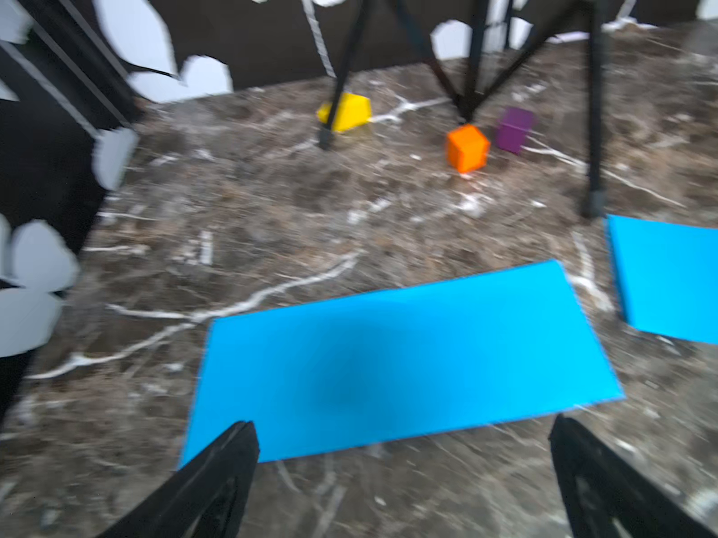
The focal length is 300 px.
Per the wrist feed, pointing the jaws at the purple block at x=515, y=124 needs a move up.
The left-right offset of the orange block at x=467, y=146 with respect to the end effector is 6.9 centimeters right.
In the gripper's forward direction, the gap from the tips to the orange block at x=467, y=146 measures 25.3 centimeters.
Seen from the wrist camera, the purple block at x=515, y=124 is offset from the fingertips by 12.0 centimeters right.
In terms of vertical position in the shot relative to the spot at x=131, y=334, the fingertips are further down.
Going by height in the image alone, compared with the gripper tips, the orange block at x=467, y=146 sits higher.
